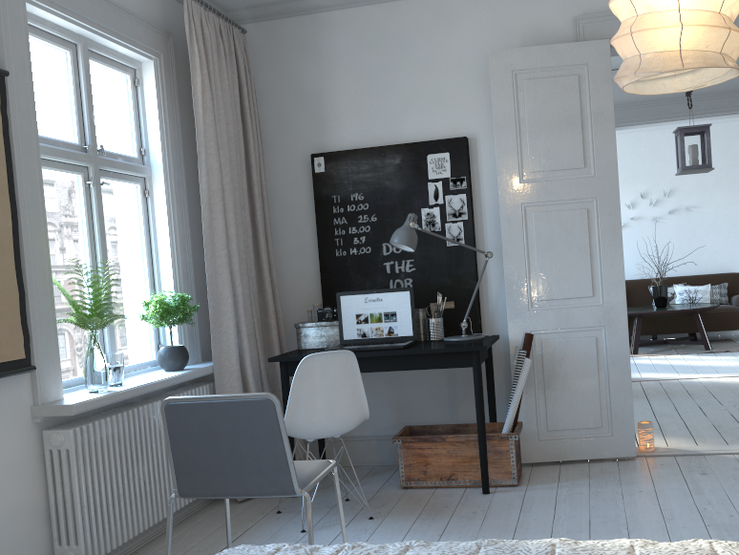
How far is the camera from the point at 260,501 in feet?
14.6

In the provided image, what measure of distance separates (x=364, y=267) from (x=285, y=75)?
1.27 metres

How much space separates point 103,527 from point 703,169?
4.57 metres

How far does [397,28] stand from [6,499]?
132 inches

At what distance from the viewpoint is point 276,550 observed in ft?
5.71

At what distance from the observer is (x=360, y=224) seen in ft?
16.7

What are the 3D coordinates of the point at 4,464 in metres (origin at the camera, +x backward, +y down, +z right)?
(-3.10, 0.68, -1.33)

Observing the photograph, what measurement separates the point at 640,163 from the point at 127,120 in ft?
28.1

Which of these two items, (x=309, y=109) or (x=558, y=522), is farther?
(x=309, y=109)

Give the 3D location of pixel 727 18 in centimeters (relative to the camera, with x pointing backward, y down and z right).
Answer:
(-211, -64, 89)

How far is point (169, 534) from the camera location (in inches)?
115

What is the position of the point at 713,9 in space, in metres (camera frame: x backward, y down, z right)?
(-2.10, -0.66, 0.85)

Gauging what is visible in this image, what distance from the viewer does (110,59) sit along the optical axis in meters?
4.25

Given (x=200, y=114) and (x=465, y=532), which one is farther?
(x=200, y=114)

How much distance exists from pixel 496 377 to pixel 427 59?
1.91m

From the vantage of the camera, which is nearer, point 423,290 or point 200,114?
point 200,114

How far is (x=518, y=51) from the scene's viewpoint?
474cm

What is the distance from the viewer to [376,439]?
16.8 ft

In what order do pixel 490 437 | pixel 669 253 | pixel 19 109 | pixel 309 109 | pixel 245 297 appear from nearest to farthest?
pixel 19 109
pixel 490 437
pixel 245 297
pixel 309 109
pixel 669 253

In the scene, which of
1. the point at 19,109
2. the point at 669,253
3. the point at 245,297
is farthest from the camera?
the point at 669,253

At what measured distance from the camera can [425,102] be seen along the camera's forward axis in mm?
5023

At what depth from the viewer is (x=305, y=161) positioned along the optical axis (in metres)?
5.22

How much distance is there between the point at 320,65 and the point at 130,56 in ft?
4.05
